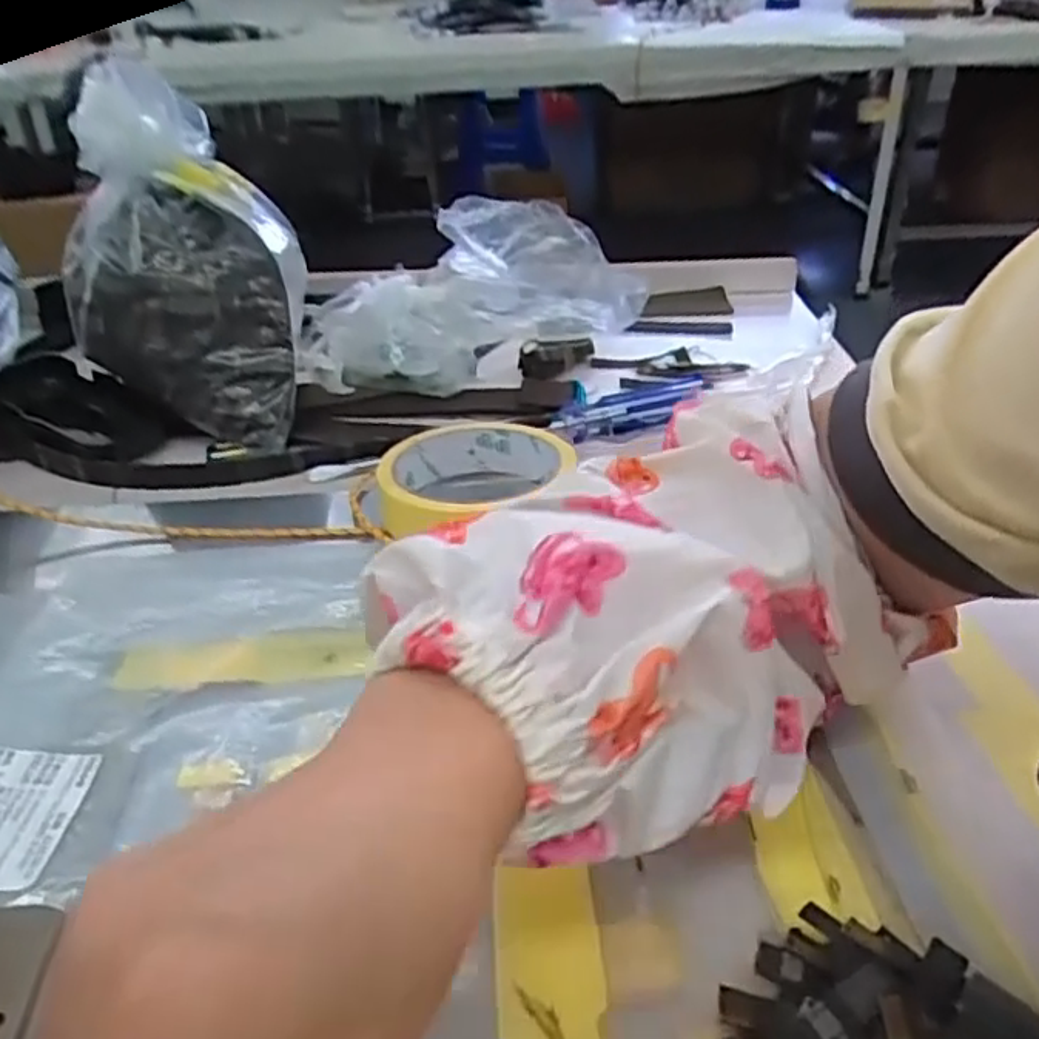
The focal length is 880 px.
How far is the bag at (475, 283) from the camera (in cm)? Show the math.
Edge pixels: (301, 354), (600, 244)
Physical size ≈ 20.4 cm
Size in the image = √((600 − 301)² + (354 − 244)²) = 319 px
Depth = focal length × physical size / size in the image = 880 × 20.4 / 319 = 56.3 cm
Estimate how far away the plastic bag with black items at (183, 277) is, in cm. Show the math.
Edge pixels: (109, 56), (280, 450)
Physical size ≈ 23.7 cm
Size in the image = √((280 − 109)² + (450 − 56)²) = 430 px
Depth = focal length × physical size / size in the image = 880 × 23.7 / 430 = 48.5 cm
